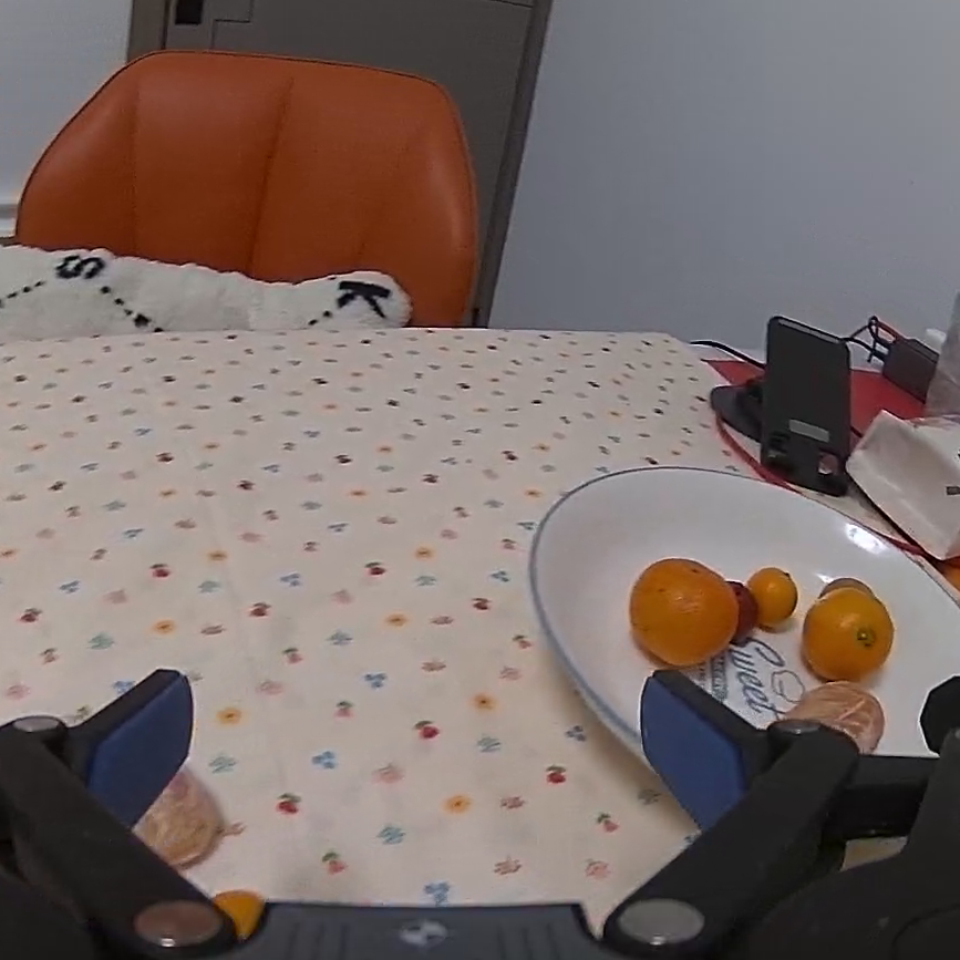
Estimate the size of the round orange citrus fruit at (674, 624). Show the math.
Real span ≈ 3.9 cm
Opposite edges: (656, 658), (706, 566)
Span in the image = √((706 - 656)² + (658 - 566)²) = 105 px
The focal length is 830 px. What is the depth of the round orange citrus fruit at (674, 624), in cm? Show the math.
Depth = focal length · real span / span in the image = 830 · 3.9 / 105 = 30.8 cm
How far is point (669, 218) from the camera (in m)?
1.341
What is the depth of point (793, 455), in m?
0.472
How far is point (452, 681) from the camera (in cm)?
29.3
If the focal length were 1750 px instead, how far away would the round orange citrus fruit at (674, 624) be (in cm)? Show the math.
Depth = focal length · real span / span in the image = 1750 · 3.9 / 105 = 65.0 cm
